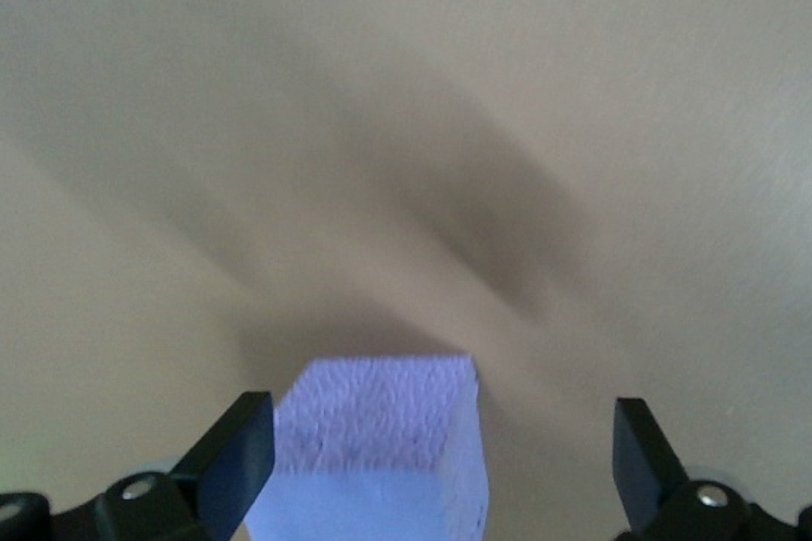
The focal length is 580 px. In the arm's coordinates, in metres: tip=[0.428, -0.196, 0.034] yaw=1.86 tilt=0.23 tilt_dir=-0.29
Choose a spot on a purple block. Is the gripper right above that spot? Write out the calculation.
Purple block: pixel (378, 475)
Going straight down, the gripper lands at: (444, 425)
Offset right in the image ≈ -0.014 m
Offset up in the image ≈ -0.001 m
Image right, in the arm's axes = (cos(yaw), sin(yaw)) = (cos(1.86), sin(1.86)) = (-0.285, 0.958)
Image up, in the arm's axes = (-sin(yaw), cos(yaw)) = (-0.958, -0.285)
Move = offset right × image right + offset up × image up = -0.014 × (-0.285, 0.958) + (-0.001) × (-0.958, -0.285) = (0.005, -0.013) m
Goal = tip + move = (0.428, -0.196) + (0.005, -0.013) = (0.433, -0.209) m
Distance to move = √(0.005² + (-0.013)²) = 0.014 m
Lined up (within 0.02 m)? 0.014 < 0.02, so yes
